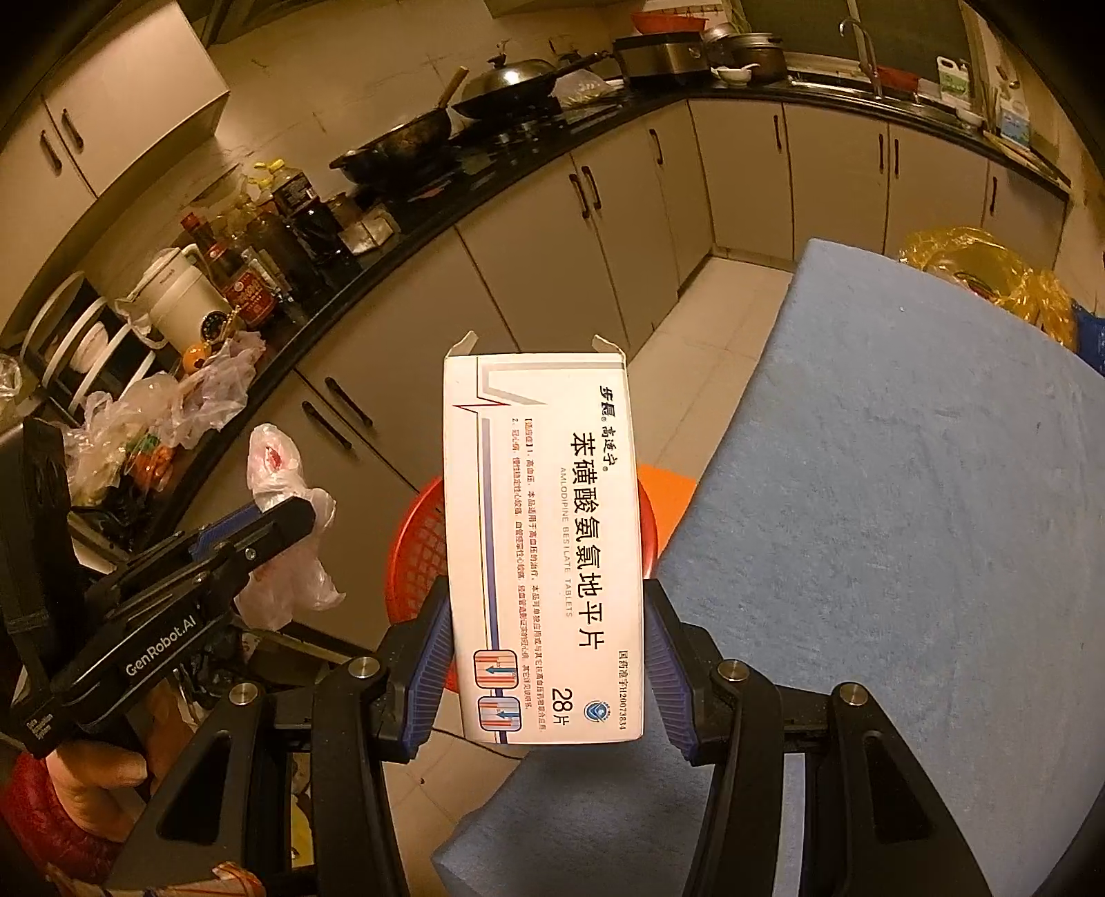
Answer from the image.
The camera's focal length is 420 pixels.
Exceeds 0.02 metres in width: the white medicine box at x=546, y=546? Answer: yes
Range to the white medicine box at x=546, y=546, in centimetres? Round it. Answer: 10 centimetres
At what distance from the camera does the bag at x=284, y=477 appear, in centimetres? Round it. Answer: 17 centimetres
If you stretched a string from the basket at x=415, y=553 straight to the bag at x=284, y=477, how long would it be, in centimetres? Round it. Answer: 18 centimetres
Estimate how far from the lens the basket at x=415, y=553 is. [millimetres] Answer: 337 millimetres
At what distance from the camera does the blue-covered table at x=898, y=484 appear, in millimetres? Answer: 219 millimetres
